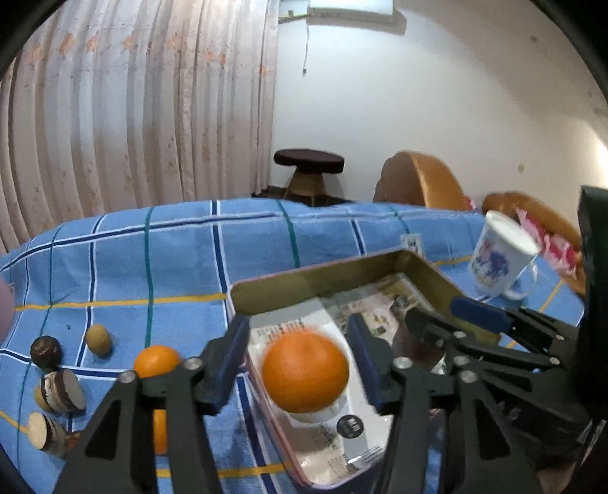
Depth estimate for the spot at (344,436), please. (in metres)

Approx. 0.120m.

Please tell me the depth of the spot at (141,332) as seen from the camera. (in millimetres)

Approx. 168mm.

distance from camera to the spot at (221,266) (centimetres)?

Approx. 22.2cm.

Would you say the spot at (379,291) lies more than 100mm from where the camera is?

Yes.

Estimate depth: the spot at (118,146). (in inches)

Approx. 28.2in.

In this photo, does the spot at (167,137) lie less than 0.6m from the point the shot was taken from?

No.

